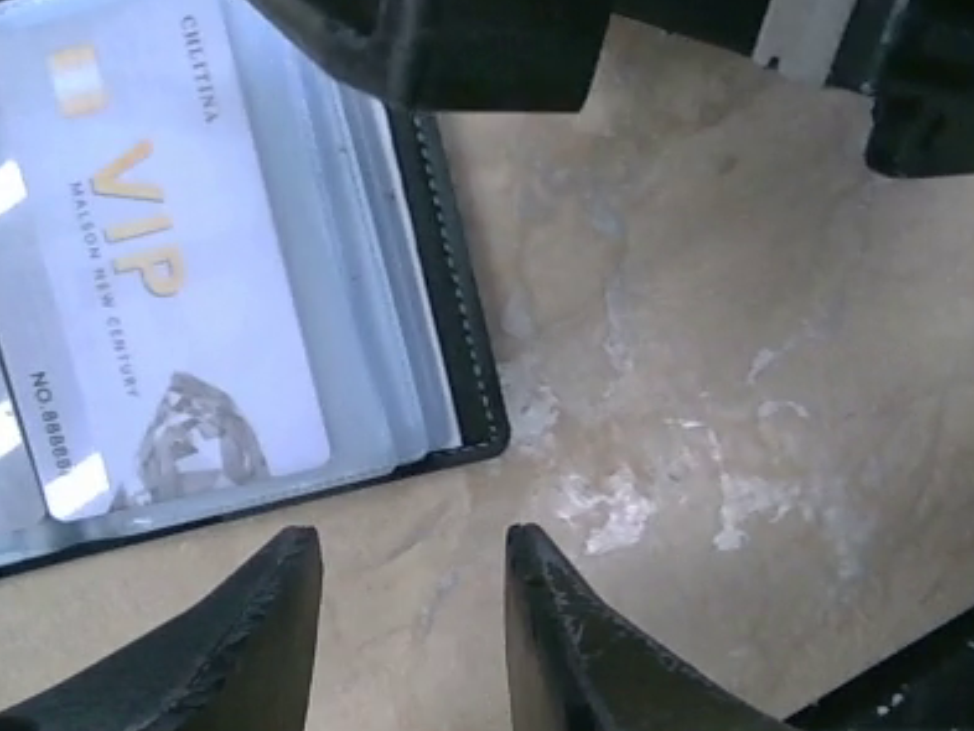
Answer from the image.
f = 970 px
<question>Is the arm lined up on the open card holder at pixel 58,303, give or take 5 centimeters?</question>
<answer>no</answer>
